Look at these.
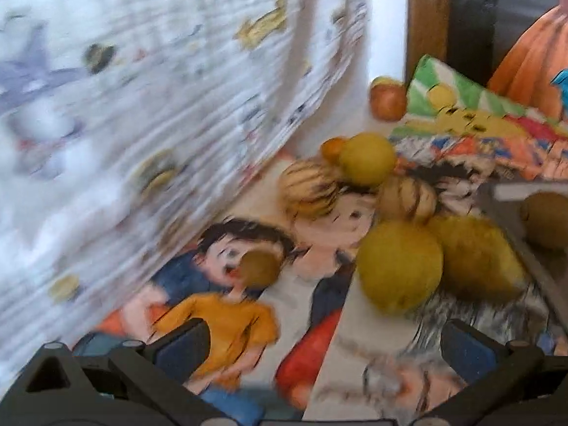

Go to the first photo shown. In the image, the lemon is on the right.
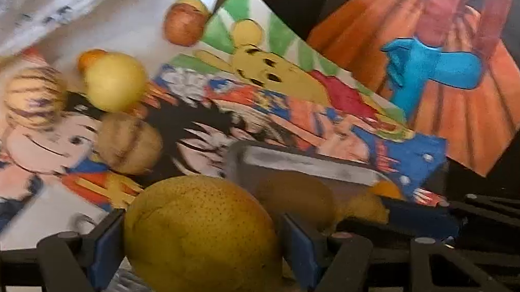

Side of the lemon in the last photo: left.
